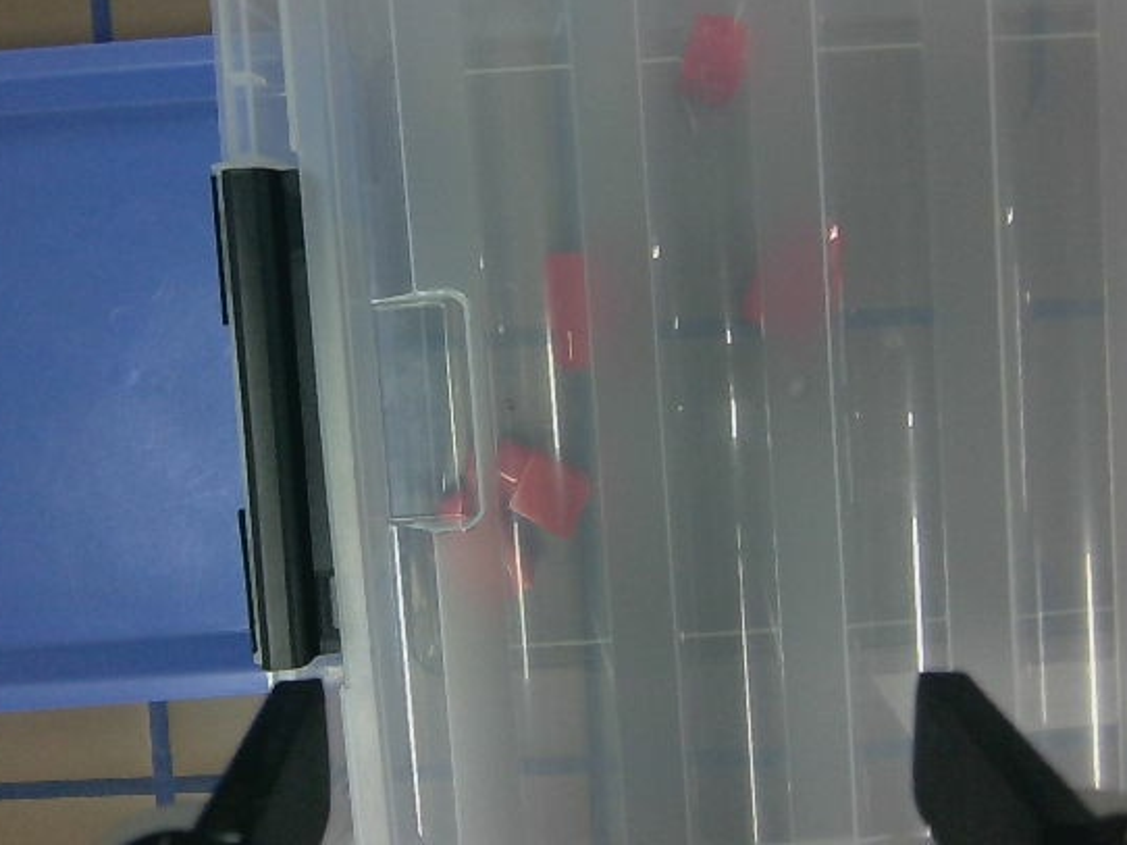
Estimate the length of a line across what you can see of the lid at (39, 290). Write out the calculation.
Actual size ≈ 32.9 cm
Edges: (19, 53), (75, 704)
Size in pixels = √((75 - 19)² + (704 - 53)²) = 653 px
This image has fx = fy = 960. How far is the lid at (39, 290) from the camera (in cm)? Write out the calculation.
Distance = focal length · actual size / size in pixels = 960 · 32.9 / 653 = 48.4 cm
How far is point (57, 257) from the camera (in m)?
0.500
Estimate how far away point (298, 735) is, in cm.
13.0
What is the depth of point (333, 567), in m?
0.336
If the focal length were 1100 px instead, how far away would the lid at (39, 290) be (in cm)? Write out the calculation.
Distance = focal length · actual size / size in pixels = 1100 · 32.9 / 653 = 55.4 cm
